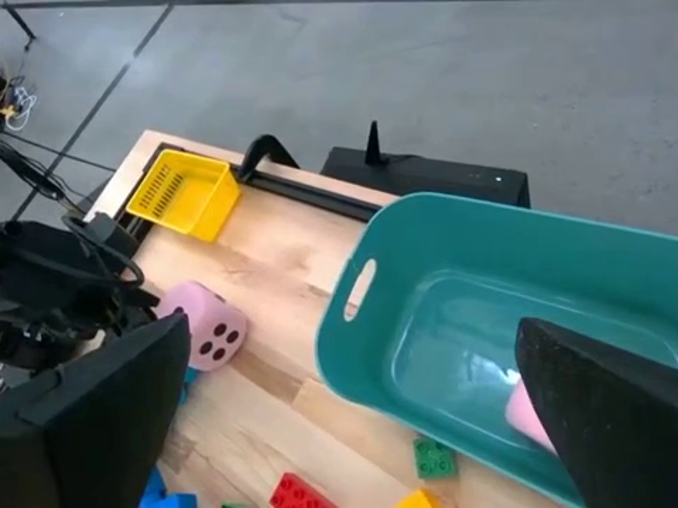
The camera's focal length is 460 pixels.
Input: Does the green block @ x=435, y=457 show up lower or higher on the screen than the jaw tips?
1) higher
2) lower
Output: 2)
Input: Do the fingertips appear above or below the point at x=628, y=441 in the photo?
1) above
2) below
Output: 1)
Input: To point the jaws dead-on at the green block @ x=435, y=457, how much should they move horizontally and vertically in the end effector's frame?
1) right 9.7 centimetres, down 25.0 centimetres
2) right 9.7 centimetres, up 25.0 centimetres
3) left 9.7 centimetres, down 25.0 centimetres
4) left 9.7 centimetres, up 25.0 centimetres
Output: 1)
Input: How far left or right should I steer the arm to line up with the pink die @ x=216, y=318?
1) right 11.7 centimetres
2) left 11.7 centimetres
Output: 2)
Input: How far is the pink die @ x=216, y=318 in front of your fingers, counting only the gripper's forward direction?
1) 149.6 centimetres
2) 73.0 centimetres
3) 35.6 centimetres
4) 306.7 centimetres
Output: 3)
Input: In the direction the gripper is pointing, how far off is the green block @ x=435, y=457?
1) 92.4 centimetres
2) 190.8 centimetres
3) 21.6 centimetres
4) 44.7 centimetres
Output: 3)
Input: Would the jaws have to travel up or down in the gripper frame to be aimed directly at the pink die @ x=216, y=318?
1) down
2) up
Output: 1)
